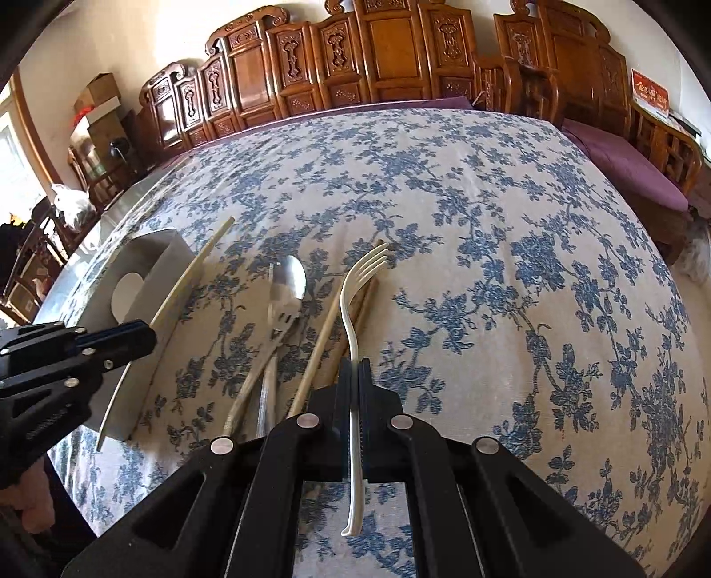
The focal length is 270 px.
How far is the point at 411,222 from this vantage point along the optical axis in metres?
0.24

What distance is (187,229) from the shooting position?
32.8cm

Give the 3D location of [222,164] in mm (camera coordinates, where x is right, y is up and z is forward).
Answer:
(-275, 283, 475)

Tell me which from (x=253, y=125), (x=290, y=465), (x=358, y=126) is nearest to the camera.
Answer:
(x=290, y=465)

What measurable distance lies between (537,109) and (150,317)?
0.95m

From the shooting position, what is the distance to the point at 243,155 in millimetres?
470

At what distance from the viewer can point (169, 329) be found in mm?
209

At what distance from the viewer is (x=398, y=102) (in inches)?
35.55

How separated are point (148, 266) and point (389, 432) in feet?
1.12

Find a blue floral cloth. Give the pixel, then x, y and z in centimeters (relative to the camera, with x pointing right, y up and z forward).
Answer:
[489, 222], at (12.2, 7.0, 21.9)

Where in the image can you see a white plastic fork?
(347,290)

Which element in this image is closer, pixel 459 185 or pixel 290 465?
pixel 290 465

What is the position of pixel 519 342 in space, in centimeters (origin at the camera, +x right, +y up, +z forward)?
(10.5, -2.7, 15.0)

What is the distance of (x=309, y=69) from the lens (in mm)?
900

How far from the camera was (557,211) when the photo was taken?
0.708 feet

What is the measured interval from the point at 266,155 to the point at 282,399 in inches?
17.24

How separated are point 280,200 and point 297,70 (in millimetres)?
1124

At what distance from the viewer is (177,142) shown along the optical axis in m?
1.26

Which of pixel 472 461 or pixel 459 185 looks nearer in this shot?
pixel 472 461
